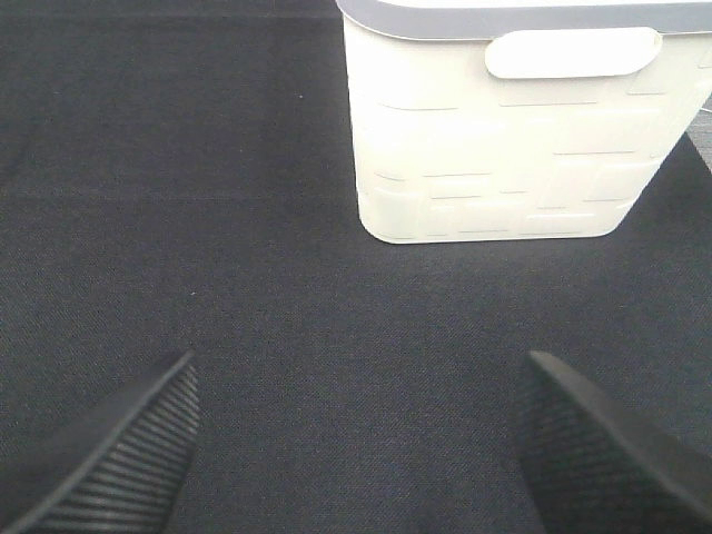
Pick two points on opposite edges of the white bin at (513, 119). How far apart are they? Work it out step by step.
Physical span ≈ 19.6 cm
Opposite edges: (352, 121), (690, 121)
Apparent span = 690 - 352 = 338 px
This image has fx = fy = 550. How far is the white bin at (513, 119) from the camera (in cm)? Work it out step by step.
Depth = focal length · physical span / apparent span = 550 · 19.6 / 338 = 31.9 cm
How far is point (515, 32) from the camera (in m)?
0.26
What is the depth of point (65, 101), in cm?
52.7
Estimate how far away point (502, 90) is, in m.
0.30
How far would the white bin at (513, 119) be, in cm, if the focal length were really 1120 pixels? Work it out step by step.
Depth = focal length · physical span / apparent span = 1120 · 19.6 / 338 = 64.9 cm
